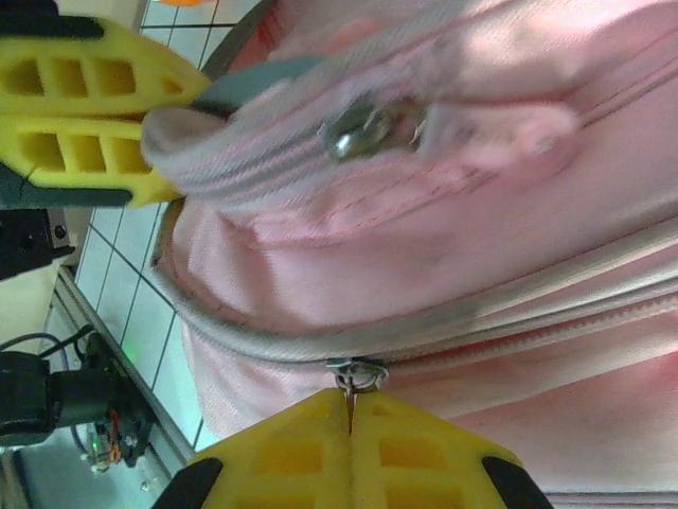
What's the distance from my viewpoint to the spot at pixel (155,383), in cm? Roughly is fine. About 46 cm from the camera.
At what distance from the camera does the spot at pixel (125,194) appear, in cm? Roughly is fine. 13 cm, roughly.
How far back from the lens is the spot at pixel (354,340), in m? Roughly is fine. Somewhere near 0.09 m.
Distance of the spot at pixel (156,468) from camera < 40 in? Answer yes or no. yes
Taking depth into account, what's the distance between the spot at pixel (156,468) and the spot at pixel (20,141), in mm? Straight line: 419 mm.
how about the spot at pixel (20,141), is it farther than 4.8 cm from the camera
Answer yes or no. yes
